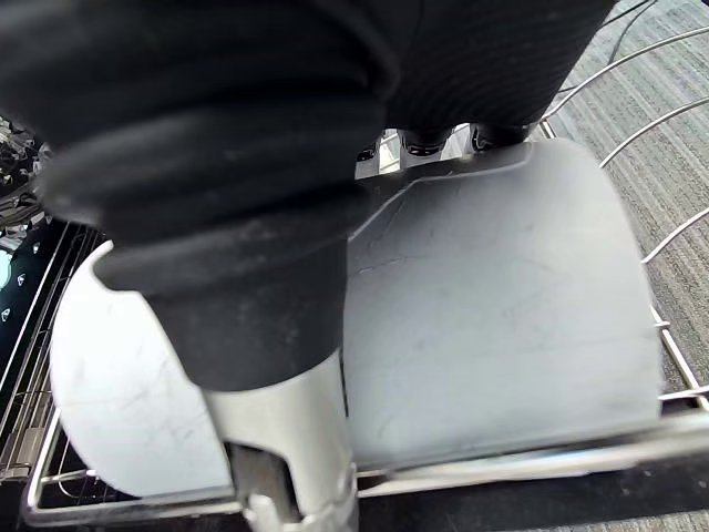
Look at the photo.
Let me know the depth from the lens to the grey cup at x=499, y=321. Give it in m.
About 0.081 m.
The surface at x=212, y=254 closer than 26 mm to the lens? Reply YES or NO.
NO.
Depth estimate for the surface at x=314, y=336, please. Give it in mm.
The surface at x=314, y=336 sits about 61 mm away.
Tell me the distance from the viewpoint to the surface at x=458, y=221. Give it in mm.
About 81 mm from the camera.
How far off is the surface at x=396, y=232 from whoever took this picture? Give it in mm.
Estimated at 82 mm.
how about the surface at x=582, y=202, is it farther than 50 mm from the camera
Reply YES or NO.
YES.
